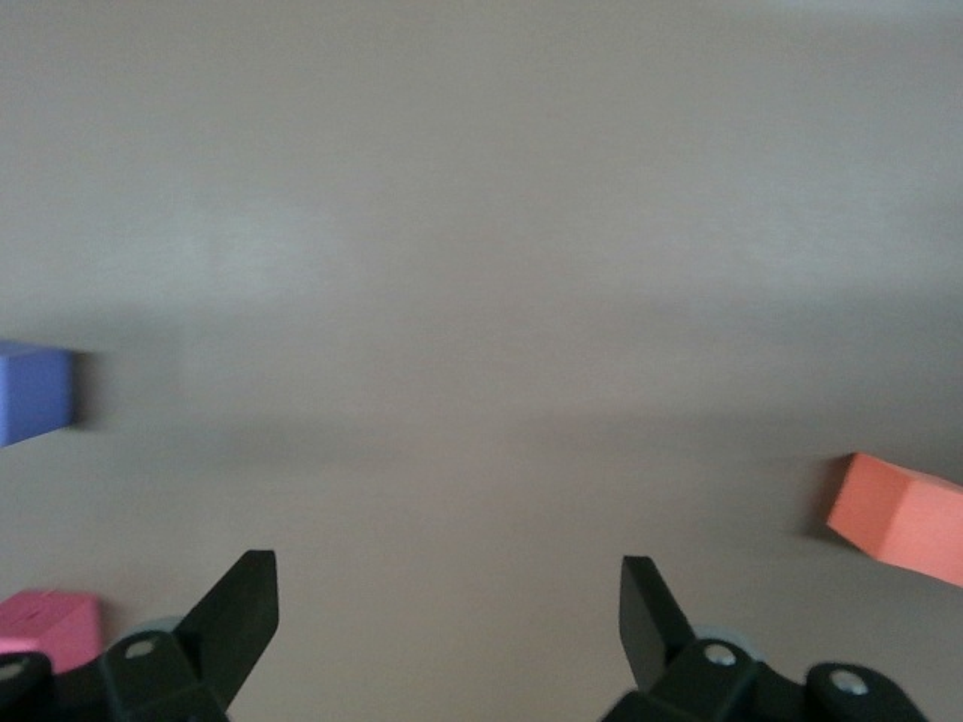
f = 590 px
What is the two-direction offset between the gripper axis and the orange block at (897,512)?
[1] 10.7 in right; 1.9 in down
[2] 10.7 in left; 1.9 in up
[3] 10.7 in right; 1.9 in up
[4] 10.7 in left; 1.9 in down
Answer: [1] 10.7 in right; 1.9 in down
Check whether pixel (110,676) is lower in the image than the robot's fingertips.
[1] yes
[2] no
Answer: [1] yes
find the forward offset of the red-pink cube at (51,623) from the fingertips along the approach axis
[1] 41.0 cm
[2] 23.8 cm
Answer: [2] 23.8 cm
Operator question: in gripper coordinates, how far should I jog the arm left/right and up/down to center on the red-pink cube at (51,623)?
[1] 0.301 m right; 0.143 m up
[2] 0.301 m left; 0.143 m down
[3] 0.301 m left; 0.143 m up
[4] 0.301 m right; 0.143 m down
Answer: [2] 0.301 m left; 0.143 m down
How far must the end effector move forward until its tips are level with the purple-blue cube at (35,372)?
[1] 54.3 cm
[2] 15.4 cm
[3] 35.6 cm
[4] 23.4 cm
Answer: [4] 23.4 cm
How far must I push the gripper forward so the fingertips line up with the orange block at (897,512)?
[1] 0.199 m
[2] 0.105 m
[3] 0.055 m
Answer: [1] 0.199 m
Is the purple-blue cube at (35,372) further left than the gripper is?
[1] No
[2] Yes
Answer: [2] Yes
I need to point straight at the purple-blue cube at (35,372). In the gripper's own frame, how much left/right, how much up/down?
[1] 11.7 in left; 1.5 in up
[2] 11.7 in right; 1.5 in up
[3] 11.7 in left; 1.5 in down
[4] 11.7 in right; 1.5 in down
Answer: [1] 11.7 in left; 1.5 in up
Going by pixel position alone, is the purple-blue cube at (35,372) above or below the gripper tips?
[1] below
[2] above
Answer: [2] above
